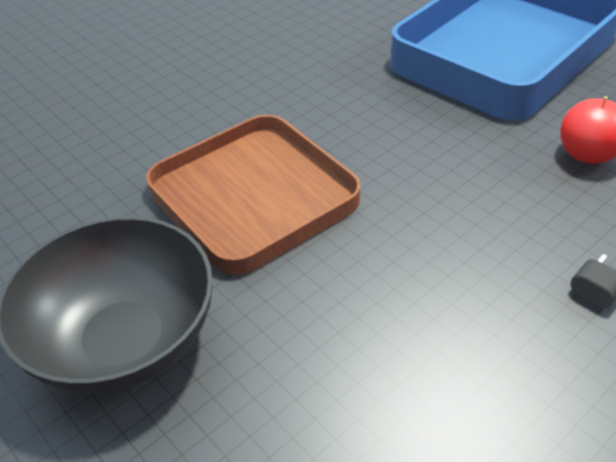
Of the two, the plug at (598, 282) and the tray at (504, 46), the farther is the tray.
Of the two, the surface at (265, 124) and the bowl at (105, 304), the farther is the surface at (265, 124).
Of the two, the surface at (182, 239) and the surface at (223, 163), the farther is the surface at (223, 163).
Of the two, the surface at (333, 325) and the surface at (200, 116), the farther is the surface at (200, 116).
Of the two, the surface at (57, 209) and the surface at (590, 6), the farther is the surface at (590, 6).
